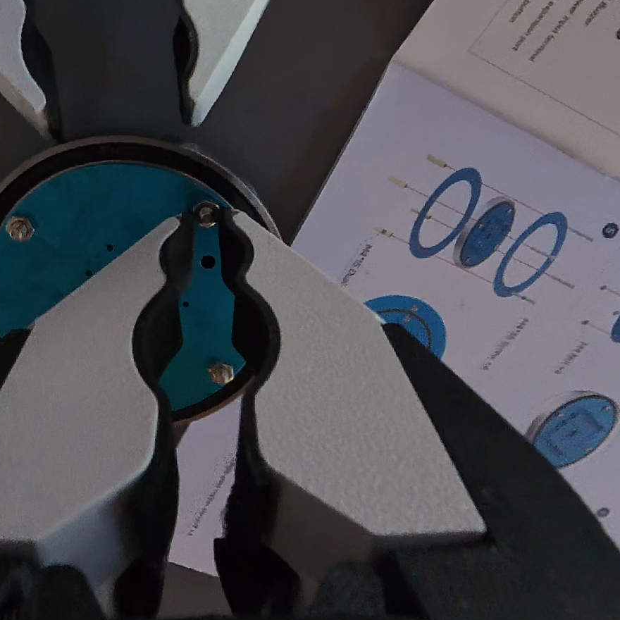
I need to know: is point <285, 287> nearer the camera than point <604, 397> is? Answer yes or no. yes
I need to know: is point <51, 322> nearer the camera than point <372, 182> is? Answer yes or no. yes
I need to know: is point <156, 19> nearer the camera than point <170, 606> is? Answer yes or no. yes
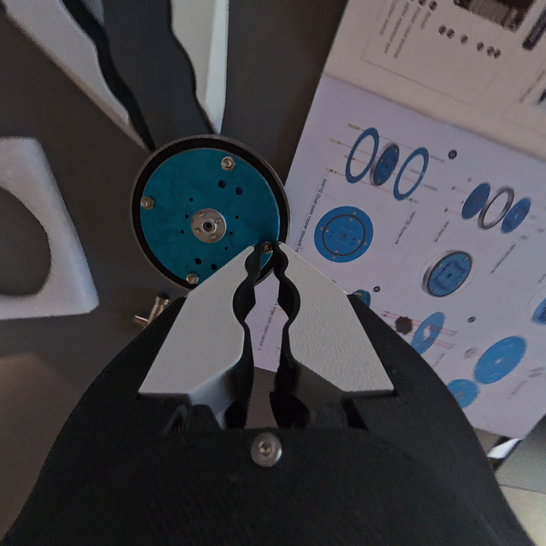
I need to know: is point <388, 379> nearer the camera than point <137, 212> is? Answer yes or no. yes
I need to know: is point <273, 417> nearer the camera than point <135, 67> is? Answer yes or no. no
I need to know: is point <411, 138> nearer the camera than point <32, 434> is? Answer yes or no. yes
